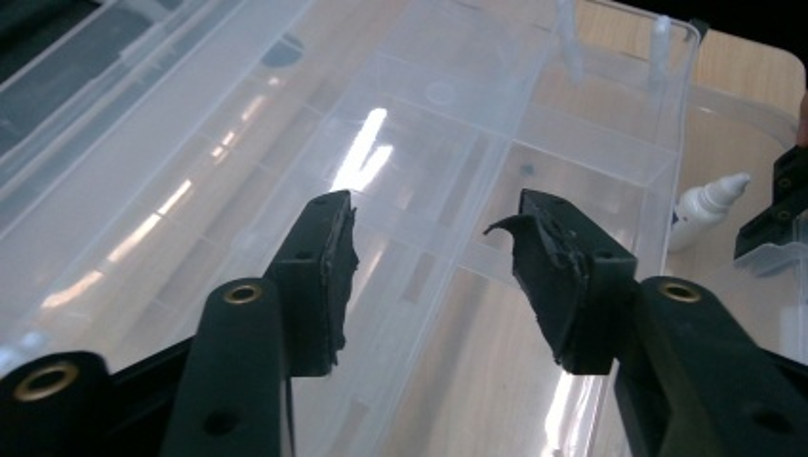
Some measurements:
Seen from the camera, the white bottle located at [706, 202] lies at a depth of eleven inches.
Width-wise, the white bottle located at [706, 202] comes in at one inch.
